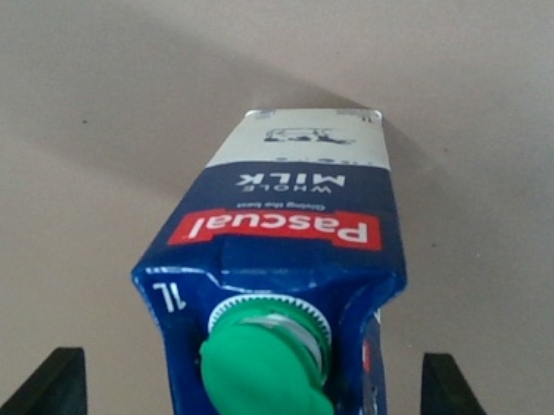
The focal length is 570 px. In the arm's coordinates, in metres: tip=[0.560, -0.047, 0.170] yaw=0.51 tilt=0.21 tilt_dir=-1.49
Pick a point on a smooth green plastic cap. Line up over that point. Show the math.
Smooth green plastic cap: pixel (264, 378)
Spot straight below the gripper: (254, 383)
Error right in the image ≈ 0.008 m
Error up in the image ≈ 0.024 m
Image right, in the arm's axes = (cos(yaw), sin(yaw)) = (cos(0.51), sin(0.51)) = (0.873, 0.488)
Image up, in the arm's axes = (-sin(yaw), cos(yaw)) = (-0.488, 0.873)
Move = error right · image right + error up · image up = 0.008 · (0.873, 0.488) + 0.024 · (-0.488, 0.873) = (-0.005, 0.025) m
New position = tip + move = (0.560, -0.047) + (-0.005, 0.025) = (0.555, -0.022) m
Distance to move = √((-0.005)² + 0.025²) = 0.025 m
Lined up to begin with (within 0.02 m)? 0.025 ≥ 0.02, so no
